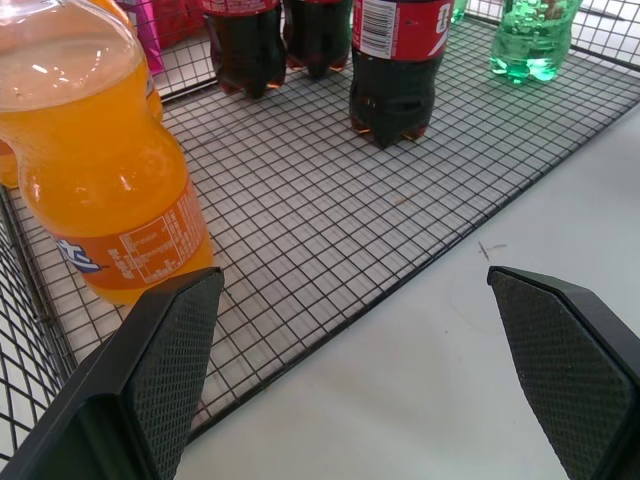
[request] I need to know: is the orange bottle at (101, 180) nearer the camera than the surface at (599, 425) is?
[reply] No
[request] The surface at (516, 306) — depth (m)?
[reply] The depth is 0.091 m.
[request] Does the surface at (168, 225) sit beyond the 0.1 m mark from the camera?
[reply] Yes
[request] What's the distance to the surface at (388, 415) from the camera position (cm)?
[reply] 16.9 cm, roughly.
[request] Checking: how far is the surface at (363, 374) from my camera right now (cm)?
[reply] That's 18.1 cm.
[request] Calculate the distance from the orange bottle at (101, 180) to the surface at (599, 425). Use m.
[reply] Around 0.153 m, point to point.
